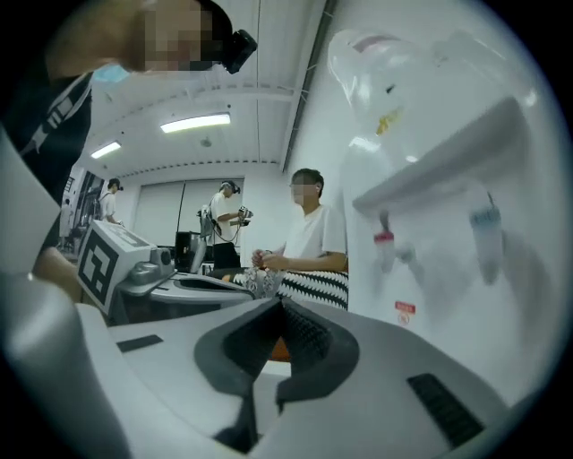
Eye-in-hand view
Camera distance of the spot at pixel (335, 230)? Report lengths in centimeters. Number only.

68.7

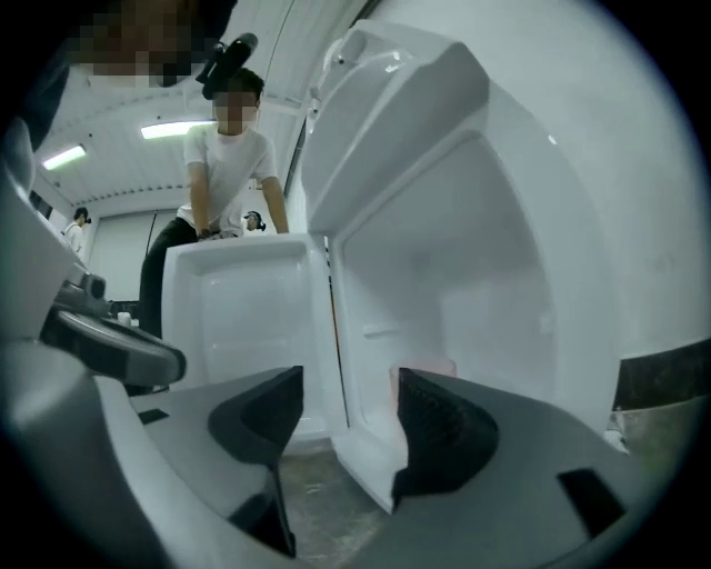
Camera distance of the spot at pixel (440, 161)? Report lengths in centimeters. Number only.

11.2

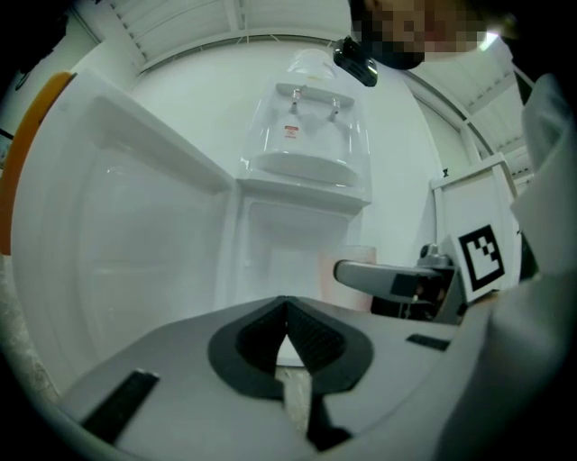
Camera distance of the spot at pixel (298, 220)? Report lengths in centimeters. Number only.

31.1

